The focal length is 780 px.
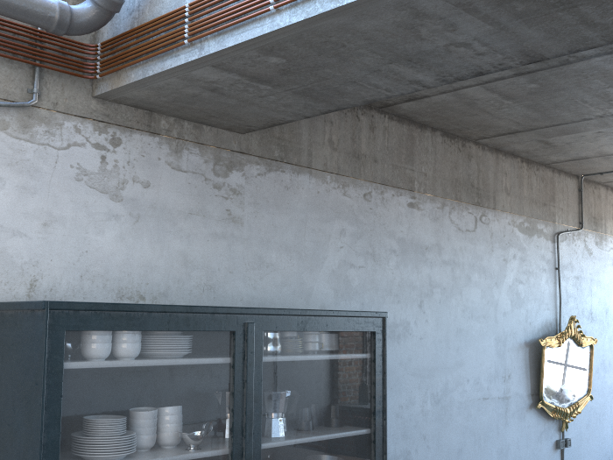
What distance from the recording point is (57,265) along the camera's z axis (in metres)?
4.00

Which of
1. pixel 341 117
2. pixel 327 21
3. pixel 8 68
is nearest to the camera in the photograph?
pixel 327 21

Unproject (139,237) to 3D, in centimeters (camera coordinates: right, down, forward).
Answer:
(-94, 4, 438)

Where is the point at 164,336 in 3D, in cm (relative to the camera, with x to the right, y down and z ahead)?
(-69, 51, 376)

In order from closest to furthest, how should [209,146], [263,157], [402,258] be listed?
[209,146]
[263,157]
[402,258]

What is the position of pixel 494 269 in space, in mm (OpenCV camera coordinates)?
(1737, 365, 7175)

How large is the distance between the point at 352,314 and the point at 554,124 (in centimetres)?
289

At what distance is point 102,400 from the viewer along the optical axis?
3.49m

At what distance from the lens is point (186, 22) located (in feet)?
12.0

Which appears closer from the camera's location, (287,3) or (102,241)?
(287,3)

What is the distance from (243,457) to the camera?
4035 mm

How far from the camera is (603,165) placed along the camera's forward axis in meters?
8.09

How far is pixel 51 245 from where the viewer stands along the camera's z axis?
3985mm

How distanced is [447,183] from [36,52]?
3.81 m

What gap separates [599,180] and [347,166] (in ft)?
14.6

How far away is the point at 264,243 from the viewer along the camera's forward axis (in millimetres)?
5082

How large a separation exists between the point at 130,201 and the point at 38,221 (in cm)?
57

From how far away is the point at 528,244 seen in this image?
7.69 m

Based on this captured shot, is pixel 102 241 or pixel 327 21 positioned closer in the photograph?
pixel 327 21

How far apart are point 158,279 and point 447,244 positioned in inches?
119

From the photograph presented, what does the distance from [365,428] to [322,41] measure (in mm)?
2512

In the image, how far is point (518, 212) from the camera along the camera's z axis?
24.9 feet

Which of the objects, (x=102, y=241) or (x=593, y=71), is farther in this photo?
(x=593, y=71)
